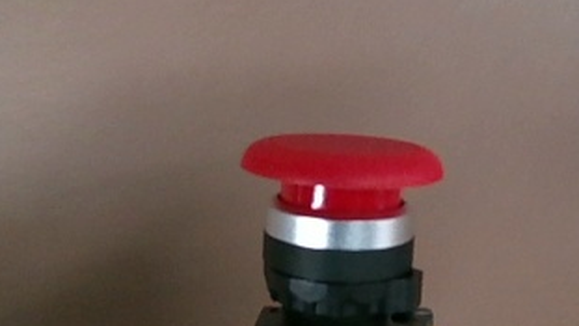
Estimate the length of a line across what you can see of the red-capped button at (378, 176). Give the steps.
True size: about 3.4 cm
Endpoints: (261, 176), (442, 176)
Apparent size = 442 - 261 = 181 px
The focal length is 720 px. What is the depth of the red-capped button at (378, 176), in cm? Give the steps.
Depth = focal length * true size / apparent size = 720 * 3.4 / 181 = 13.5 cm
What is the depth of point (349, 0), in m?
0.323
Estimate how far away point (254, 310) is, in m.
0.345
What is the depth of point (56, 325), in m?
0.342
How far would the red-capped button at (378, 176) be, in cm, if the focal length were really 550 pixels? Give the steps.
Depth = focal length * true size / apparent size = 550 * 3.4 / 181 = 10.3 cm
